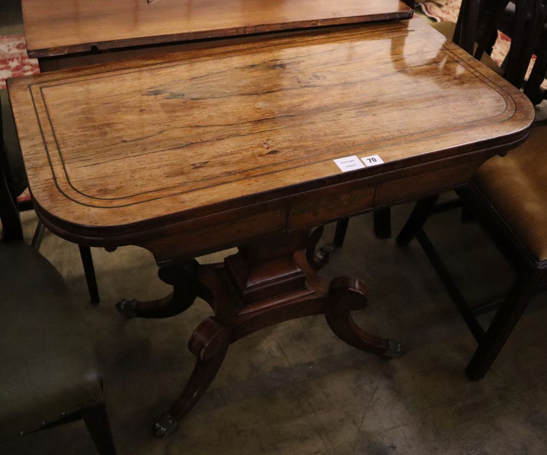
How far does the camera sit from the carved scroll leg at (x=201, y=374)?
1.84 m from the camera.
